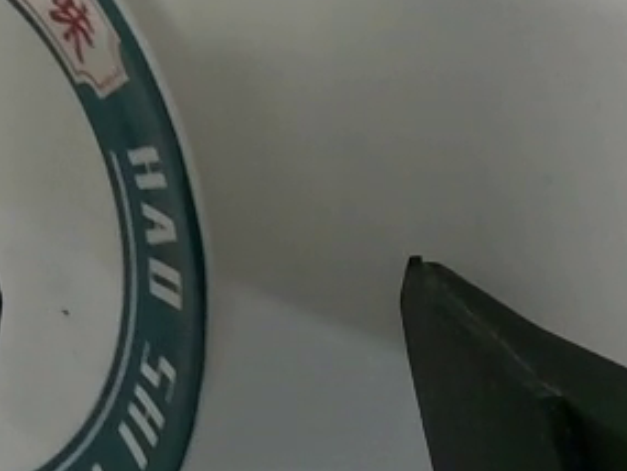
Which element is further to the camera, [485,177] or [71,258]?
[71,258]

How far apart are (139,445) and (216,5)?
89 mm

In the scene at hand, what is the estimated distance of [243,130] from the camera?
0.492 feet

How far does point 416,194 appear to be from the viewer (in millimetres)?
143

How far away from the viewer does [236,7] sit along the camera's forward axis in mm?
145

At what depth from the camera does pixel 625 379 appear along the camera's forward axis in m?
0.10

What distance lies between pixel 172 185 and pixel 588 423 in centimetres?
9.5

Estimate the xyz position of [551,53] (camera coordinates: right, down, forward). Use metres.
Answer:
(0.036, -0.028, 0.133)

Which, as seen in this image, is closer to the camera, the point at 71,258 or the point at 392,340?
the point at 392,340

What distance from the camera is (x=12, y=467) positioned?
19.0cm

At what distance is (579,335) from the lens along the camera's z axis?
142mm

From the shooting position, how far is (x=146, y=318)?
16.6cm

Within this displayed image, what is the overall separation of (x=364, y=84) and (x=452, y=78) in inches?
0.56

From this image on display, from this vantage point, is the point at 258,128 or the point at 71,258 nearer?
the point at 258,128

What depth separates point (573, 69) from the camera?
0.13 metres

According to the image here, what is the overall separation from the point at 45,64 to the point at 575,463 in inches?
4.74

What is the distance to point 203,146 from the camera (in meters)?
0.15

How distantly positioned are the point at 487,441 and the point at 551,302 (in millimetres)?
41

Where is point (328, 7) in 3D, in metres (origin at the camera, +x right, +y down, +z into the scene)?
(0.002, -0.037, 0.140)

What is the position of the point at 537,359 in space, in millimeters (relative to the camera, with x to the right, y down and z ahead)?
(25, 14, 100)

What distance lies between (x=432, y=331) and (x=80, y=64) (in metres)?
0.08
